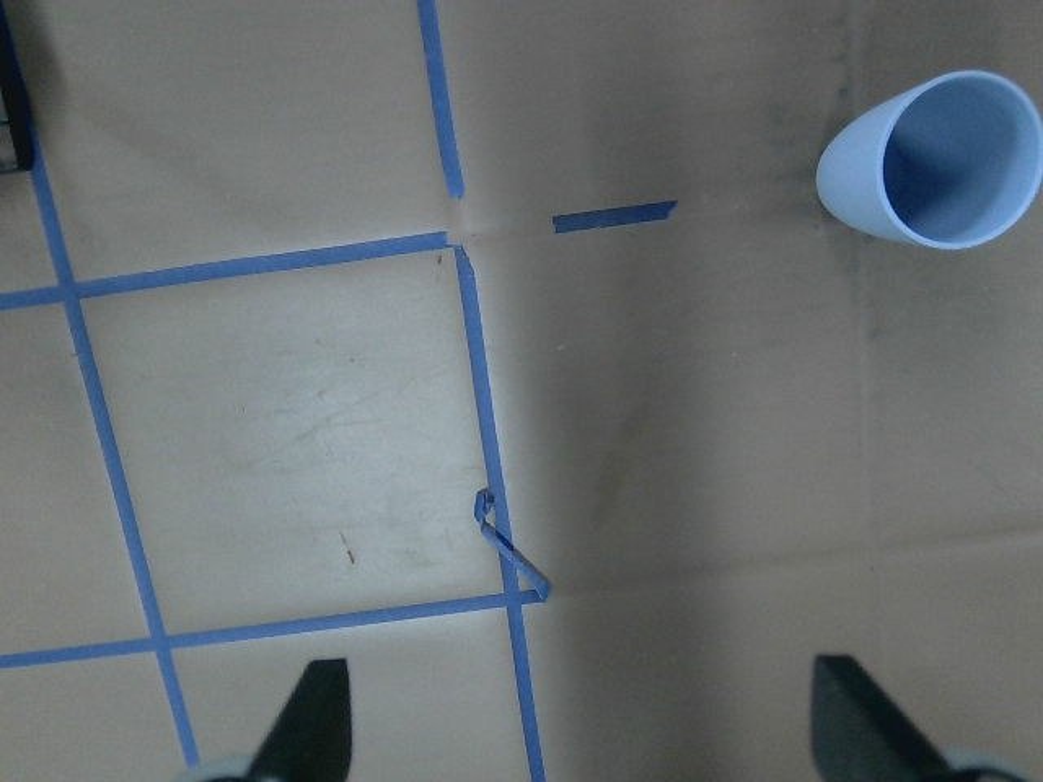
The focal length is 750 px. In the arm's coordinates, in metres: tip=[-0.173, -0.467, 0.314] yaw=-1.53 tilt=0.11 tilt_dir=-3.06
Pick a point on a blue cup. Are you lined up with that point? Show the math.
Blue cup: pixel (939, 166)
Where the gripper would land: (543, 377)
Gap right in the image ≈ 0.216 m
Gap up in the image ≈ 0.121 m
Image right, in the arm's axes = (cos(yaw), sin(yaw)) = (cos(-1.53), sin(-1.53)) = (0.041, -0.999)
Image up, in the arm's axes = (-sin(yaw), cos(yaw)) = (0.999, 0.041)
Move = gap right × image right + gap up × image up = 0.216 × (0.041, -0.999) + 0.121 × (0.999, 0.041) = (0.130, -0.211) m
Goal = tip + move = (-0.173, -0.467) + (0.130, -0.211) = (-0.043, -0.678) m
Length of the move = √(0.130² + (-0.211)²) = 0.248 m
Lined up (within 0.02 m)? 0.248 ≥ 0.02, so no
